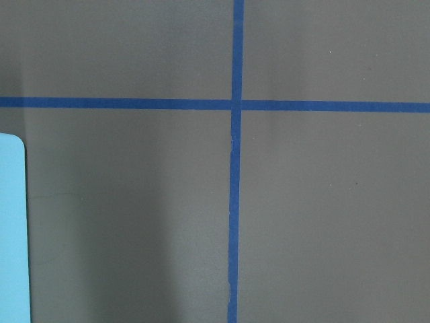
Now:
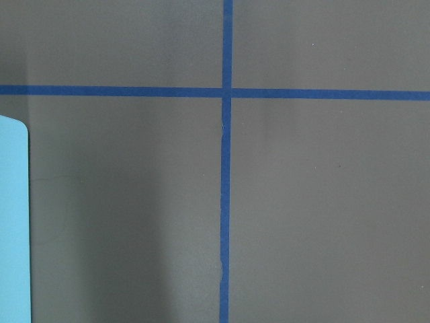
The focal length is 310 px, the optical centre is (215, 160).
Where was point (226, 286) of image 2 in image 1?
[235, 308]
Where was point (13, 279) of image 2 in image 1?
[11, 305]
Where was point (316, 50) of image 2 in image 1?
[333, 58]
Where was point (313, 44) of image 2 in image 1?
[330, 52]
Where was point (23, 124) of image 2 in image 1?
[20, 139]
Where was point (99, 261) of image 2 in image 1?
[101, 281]
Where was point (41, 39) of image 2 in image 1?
[36, 47]
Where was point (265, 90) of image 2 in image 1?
[278, 102]
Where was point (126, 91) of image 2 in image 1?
[129, 103]
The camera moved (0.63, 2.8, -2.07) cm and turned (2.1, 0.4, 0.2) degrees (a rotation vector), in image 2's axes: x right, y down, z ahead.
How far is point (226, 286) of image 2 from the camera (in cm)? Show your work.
Same point in image 1: (235, 308)
Lens distortion: small
With the camera's turn undone = (235, 308) rotated by (-2.1, -0.4, -0.2) degrees = (234, 322)
Disparity in y = 322 - 286 = 36 px
Pixels from centre = 322 - 160 = 162 px
Depth = (focal length * move down - pixels from centre * move ahead) / disparity = (310 * 2.8 - 162 * (-2.07)) / 36 = (868 - (-335.34)) / 36 = 1203.34 / 36 = 33.4 cm
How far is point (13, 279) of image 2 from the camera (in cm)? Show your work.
Same point in image 1: (11, 305)
Lens distortion: small
With the camera's turn undone = (11, 305) rotated by (-2.1, -0.4, -0.2) degrees = (5, 321)
Disparity in y = 321 - 279 = 42 px
Pixels from centre = 321 - 160 = 161 px
Depth = (focal length * move down - pixels from centre * move ahead) / disparity = (310 * 2.8 - 161 * (-2.07)) / 42 = (868 - (-333.27)) / 42 = 1201.27 / 42 = 28.6 cm
